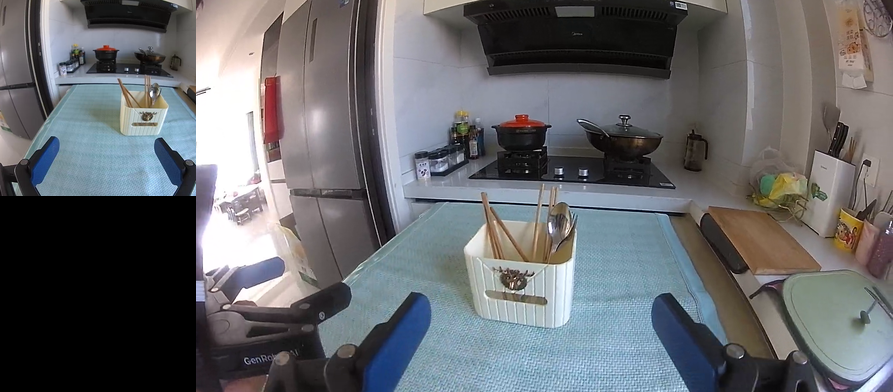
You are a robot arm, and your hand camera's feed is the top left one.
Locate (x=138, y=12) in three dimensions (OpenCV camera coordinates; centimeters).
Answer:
(38.4, -87.1, 84.7)

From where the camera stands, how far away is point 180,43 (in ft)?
3.07

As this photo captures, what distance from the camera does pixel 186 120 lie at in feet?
1.37

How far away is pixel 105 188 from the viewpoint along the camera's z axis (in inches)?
8.79

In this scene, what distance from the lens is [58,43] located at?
88.1 cm

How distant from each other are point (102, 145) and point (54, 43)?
2.740 feet

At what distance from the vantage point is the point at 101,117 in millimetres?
498

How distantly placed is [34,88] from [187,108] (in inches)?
44.57

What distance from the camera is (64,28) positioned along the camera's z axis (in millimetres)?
941

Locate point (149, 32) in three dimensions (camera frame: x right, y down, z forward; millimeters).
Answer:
(577, -785, 1061)

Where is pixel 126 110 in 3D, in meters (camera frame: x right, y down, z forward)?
(0.088, 0.040, 0.347)

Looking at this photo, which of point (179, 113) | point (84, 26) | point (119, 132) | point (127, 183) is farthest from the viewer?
point (84, 26)

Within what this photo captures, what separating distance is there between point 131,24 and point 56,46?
2.608ft

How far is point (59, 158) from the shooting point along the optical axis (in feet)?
1.04

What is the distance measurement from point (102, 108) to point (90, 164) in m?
0.31

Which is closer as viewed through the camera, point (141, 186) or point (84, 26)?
point (141, 186)

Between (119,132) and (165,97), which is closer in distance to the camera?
(119,132)

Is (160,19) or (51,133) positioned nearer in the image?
(51,133)

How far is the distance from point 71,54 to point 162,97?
107.8 cm

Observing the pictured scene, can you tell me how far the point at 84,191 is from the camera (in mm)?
220

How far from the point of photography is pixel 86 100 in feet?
2.09

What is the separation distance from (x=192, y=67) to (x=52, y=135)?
1.24 m

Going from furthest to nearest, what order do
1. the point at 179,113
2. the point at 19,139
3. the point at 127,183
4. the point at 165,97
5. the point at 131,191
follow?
the point at 19,139 > the point at 165,97 > the point at 179,113 > the point at 127,183 > the point at 131,191
